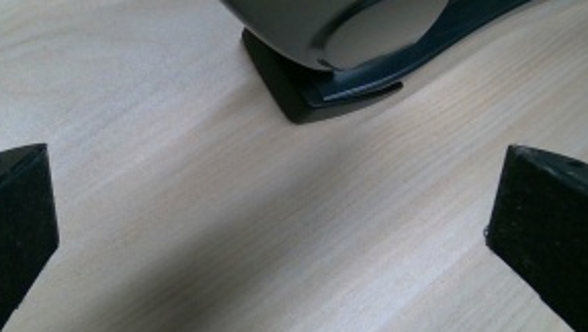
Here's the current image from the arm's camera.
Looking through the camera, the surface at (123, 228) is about 141 millimeters away.
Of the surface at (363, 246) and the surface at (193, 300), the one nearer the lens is the surface at (193, 300).
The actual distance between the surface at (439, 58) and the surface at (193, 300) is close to 144 millimeters.
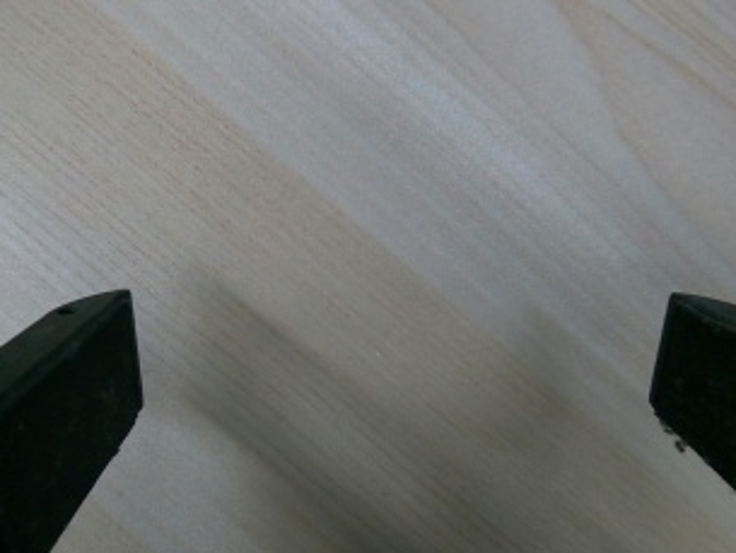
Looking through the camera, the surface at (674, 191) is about 117 millimeters away.
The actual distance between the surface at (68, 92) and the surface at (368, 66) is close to 66 millimeters.
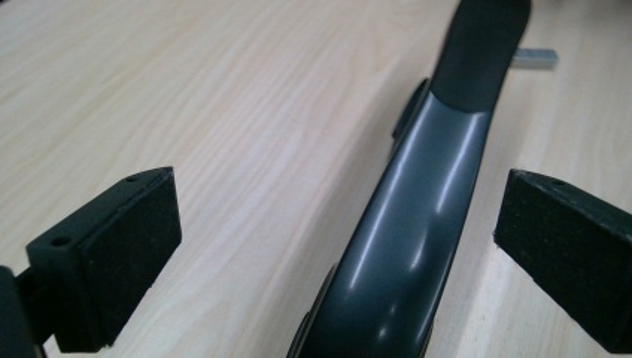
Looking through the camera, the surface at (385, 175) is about 128 millimeters away.
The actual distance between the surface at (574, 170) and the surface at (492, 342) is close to 130 millimeters.
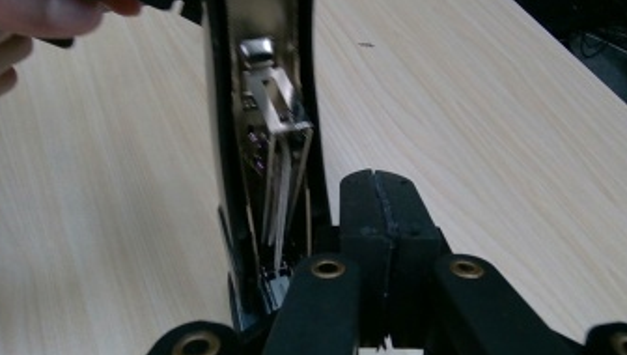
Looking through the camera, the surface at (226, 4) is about 122 millimeters away.
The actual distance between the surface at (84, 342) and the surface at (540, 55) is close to 463 millimeters.
